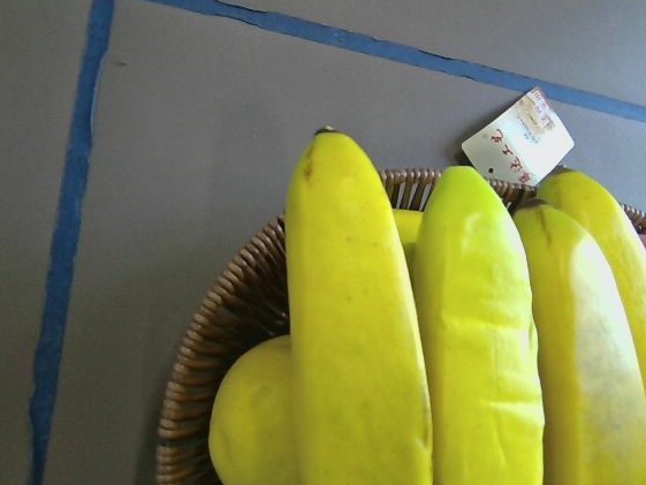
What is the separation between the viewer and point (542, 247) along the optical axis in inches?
7.27

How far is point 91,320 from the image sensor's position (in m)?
0.226

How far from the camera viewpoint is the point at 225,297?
206mm

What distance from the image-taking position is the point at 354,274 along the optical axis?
12.4 centimetres

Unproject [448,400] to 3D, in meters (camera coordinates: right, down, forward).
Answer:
(0.031, 0.039, 0.131)

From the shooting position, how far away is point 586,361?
0.563 ft

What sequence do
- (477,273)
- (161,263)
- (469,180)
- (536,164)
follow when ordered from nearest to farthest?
(477,273), (469,180), (161,263), (536,164)

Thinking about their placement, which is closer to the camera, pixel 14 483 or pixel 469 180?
pixel 469 180

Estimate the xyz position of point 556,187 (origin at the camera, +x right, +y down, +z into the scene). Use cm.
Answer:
(10.0, -2.4, 22.9)

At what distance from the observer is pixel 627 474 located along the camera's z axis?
0.169 meters

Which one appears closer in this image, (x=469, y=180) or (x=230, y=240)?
(x=469, y=180)

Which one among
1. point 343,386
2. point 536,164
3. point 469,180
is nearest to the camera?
point 343,386

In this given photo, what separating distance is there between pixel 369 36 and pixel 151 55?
112 millimetres

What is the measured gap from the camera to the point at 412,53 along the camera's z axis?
29.0 cm

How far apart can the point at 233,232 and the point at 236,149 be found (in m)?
0.040

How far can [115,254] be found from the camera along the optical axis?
232 millimetres

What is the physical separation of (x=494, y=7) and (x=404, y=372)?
266 mm

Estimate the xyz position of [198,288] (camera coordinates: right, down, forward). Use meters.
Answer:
(-0.057, 0.021, 0.242)

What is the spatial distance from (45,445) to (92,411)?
2.2cm

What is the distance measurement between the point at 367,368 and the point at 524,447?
0.047m

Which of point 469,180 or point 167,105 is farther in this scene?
point 167,105

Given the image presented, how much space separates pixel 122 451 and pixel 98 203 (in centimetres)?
10.7

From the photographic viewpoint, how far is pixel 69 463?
218 mm
